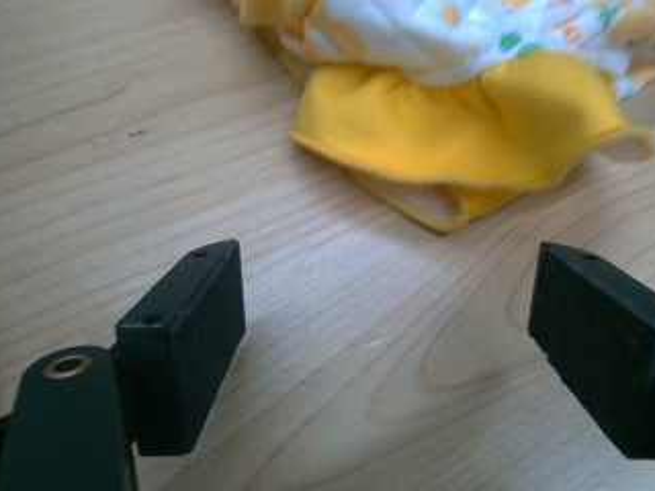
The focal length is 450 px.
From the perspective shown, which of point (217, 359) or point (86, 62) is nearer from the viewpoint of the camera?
point (217, 359)

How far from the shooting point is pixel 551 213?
0.13 metres

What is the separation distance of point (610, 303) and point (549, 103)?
5.0 centimetres

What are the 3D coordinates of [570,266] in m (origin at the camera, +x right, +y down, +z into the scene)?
(0.044, 0.004, 0.079)

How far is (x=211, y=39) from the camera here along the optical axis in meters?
0.16

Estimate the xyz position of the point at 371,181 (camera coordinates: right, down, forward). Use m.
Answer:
(0.013, -0.019, 0.130)

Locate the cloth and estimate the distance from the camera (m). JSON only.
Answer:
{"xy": [465, 123], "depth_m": 0.123}

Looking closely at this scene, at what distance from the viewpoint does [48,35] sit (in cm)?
16.0

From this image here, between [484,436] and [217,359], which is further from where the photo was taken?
[484,436]

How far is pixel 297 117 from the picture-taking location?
13.3cm

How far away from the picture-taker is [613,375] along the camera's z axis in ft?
0.23

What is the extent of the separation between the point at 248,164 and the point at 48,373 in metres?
0.09

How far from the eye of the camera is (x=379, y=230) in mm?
127

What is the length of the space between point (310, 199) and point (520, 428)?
0.267ft

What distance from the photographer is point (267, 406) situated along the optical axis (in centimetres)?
10.3

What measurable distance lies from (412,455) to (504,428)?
2.3 centimetres

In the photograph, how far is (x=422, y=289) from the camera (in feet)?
0.39

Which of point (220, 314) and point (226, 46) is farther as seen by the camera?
point (226, 46)
